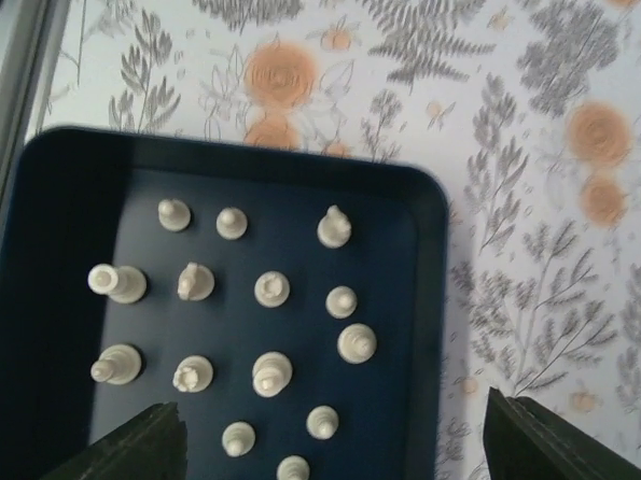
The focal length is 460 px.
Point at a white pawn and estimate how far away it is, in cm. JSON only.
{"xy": [116, 282], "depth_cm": 21.6}
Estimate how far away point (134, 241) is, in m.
0.241
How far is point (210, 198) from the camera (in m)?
0.249
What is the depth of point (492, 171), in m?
0.271
